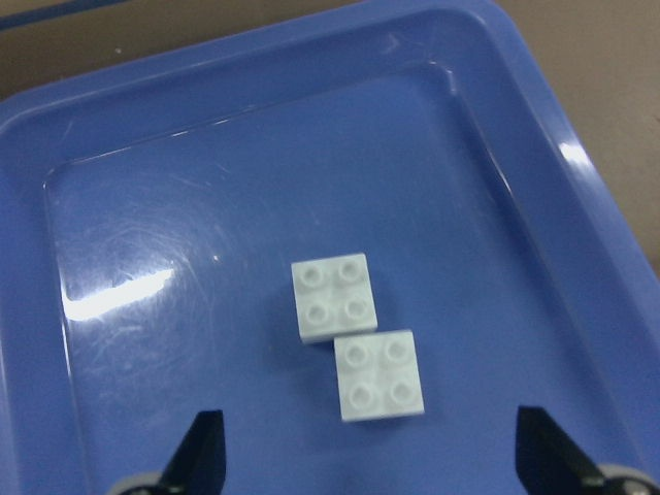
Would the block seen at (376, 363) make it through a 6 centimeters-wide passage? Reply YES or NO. YES
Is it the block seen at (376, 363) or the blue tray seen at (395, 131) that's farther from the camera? the blue tray
